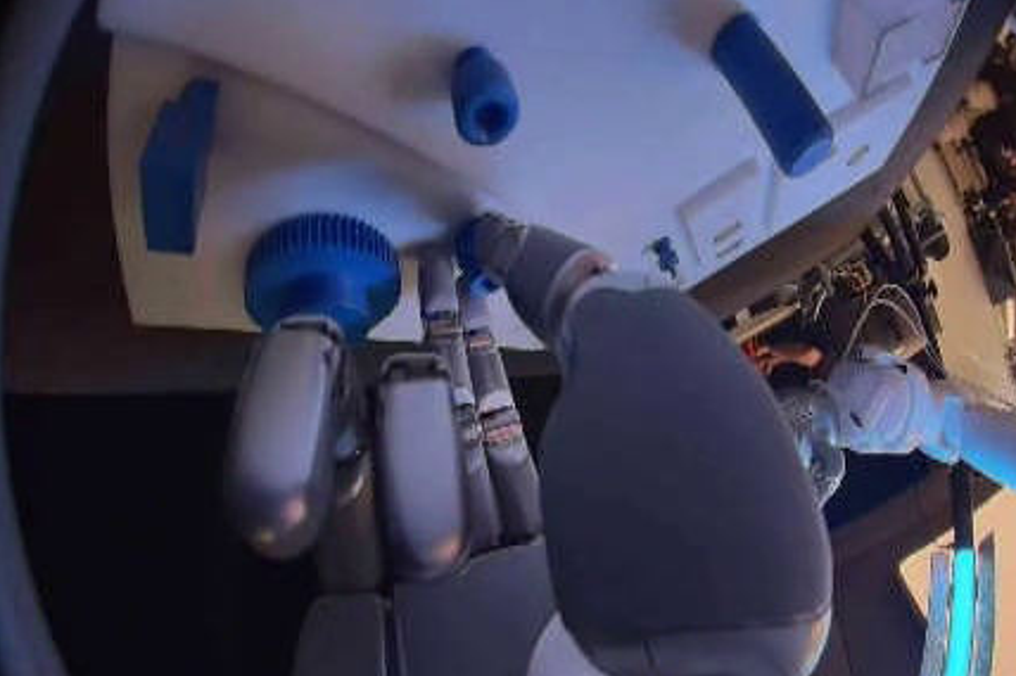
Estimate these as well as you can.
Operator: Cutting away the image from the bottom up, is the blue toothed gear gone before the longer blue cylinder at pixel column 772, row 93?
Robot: yes
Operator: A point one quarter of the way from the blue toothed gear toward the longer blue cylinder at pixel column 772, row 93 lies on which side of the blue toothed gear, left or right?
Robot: right
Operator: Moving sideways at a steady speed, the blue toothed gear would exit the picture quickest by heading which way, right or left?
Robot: left
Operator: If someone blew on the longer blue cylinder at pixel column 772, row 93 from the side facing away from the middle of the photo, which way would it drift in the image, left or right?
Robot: left
